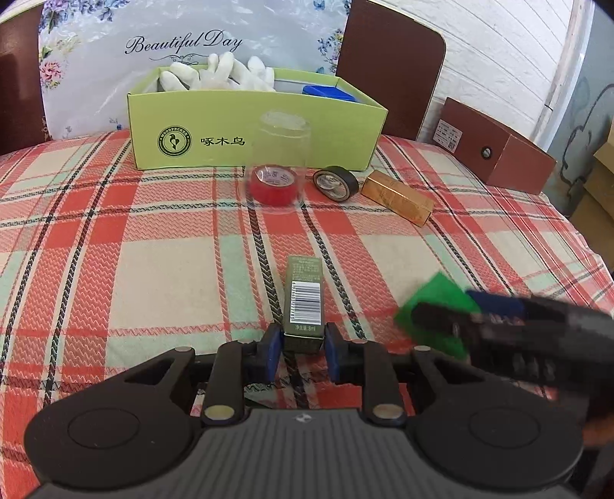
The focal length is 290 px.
[INFO] the spot at pixel <235, 235> camera distance: 22.1 centimeters
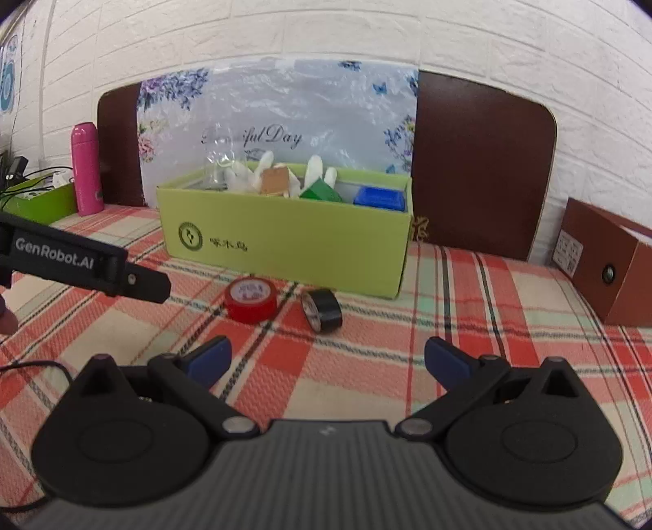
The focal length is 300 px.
[INFO] the spot at pixel <353, 177> camera distance: 39.3 centimeters
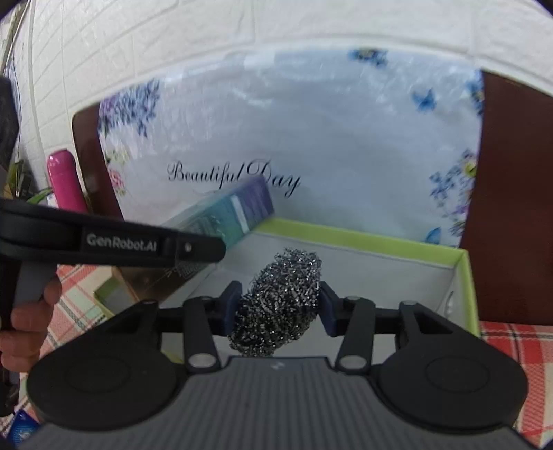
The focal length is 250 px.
[INFO] the spot at pixel <261, 328> camera distance: 11.3 centimeters
